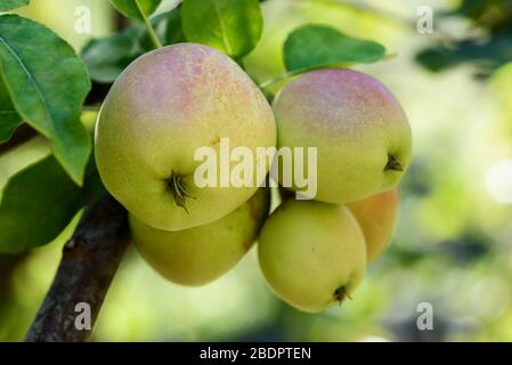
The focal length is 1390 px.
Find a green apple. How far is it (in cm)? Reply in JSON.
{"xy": [177, 130], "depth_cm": 48.7}
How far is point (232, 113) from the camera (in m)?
0.498
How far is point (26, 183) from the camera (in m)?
0.560
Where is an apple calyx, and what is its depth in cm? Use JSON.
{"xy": [179, 189], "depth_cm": 49.8}
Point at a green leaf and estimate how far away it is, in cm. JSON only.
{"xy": [326, 49], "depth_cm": 58.0}
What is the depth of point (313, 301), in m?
0.567
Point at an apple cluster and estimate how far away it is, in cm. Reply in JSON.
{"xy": [241, 215], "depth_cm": 56.1}
